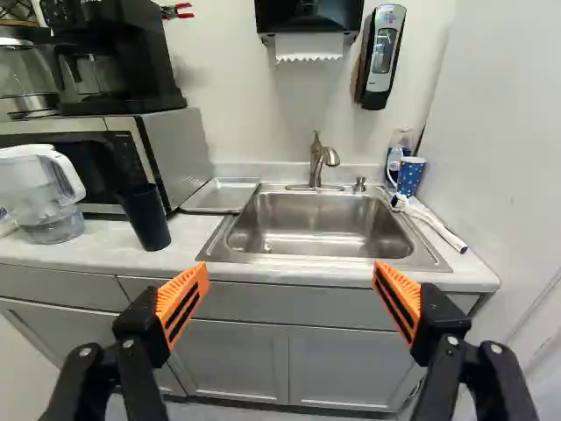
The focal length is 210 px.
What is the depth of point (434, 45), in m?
0.655
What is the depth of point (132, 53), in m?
0.536
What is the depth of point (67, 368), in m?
0.091
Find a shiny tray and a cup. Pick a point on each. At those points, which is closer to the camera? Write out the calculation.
Shiny tray: at (221, 196), depth ≈ 78.6 cm
Cup: at (146, 218), depth ≈ 47.9 cm
Compare the depths: 47.9 < 78.6
Answer: cup
